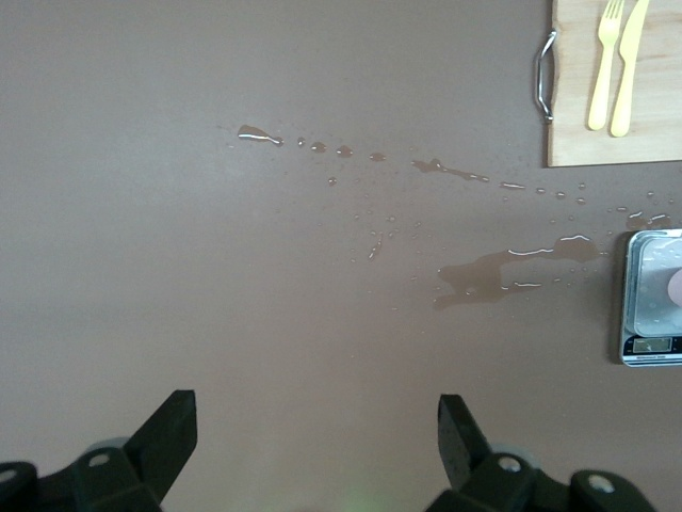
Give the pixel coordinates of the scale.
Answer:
[648,309]

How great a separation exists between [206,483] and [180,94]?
612 millimetres

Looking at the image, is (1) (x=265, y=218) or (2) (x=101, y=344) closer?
(1) (x=265, y=218)

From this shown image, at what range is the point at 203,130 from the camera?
576 mm

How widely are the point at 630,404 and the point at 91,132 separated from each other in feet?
2.973

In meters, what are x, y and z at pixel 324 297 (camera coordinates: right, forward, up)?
(-0.030, 0.620, -0.054)

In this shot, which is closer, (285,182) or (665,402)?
(285,182)

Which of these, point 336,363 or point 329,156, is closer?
point 329,156

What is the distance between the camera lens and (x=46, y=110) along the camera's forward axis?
1.885 feet

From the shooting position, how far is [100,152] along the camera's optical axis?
58.4 cm

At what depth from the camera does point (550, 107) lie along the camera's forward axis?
0.555 meters

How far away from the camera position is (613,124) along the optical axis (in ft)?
1.792

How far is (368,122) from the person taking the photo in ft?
1.873

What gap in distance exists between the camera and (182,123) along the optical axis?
575 mm

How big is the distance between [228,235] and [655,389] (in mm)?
697

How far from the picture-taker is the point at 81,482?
0.096 metres

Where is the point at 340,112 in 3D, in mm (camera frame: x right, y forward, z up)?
(-5, 569, 204)

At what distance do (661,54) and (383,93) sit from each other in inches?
14.22
